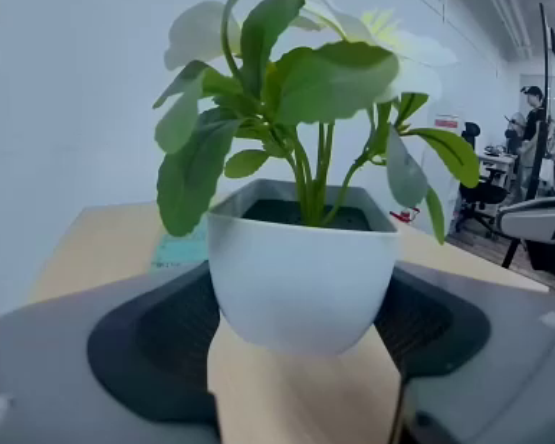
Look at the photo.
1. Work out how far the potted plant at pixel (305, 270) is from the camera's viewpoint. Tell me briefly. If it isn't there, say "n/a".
6.6 centimeters, roughly.
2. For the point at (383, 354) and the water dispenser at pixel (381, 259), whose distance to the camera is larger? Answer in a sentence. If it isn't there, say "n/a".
n/a
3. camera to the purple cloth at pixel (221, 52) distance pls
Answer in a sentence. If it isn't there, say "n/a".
n/a
